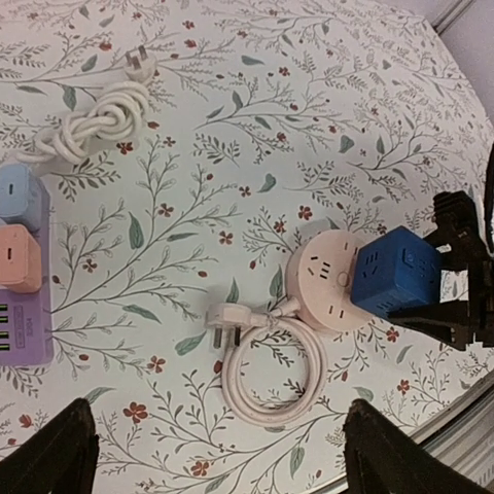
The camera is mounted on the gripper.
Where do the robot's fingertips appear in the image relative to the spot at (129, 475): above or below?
above
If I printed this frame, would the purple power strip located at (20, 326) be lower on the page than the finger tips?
no
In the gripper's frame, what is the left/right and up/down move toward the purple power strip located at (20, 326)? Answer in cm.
left: 15.6, down: 7.3
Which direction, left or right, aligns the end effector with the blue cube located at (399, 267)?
right
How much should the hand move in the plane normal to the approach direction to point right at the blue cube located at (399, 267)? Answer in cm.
right: 14.3, down: 3.9
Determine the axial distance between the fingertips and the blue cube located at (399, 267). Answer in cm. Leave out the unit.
16.1
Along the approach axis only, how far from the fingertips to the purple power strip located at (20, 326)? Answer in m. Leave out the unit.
0.126
